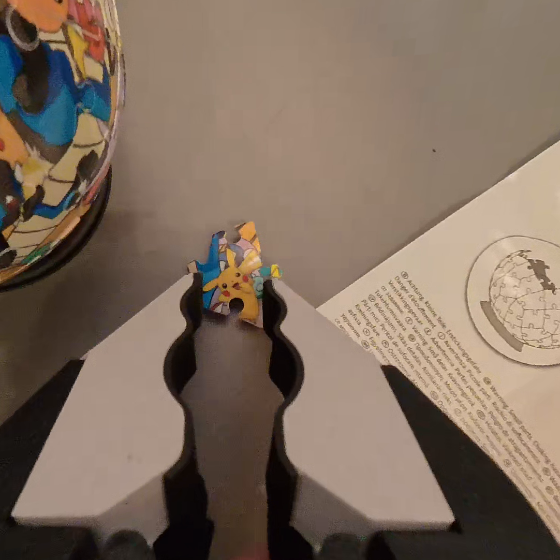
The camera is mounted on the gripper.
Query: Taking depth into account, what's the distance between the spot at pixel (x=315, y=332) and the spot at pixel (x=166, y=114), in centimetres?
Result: 11.8
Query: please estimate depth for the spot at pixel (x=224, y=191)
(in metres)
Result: 0.168
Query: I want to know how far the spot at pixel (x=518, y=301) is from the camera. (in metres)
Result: 0.170
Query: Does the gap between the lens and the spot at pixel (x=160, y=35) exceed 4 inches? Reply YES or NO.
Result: YES
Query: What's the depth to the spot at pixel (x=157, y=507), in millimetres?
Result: 64
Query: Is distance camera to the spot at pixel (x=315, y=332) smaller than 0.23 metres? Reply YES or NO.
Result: YES
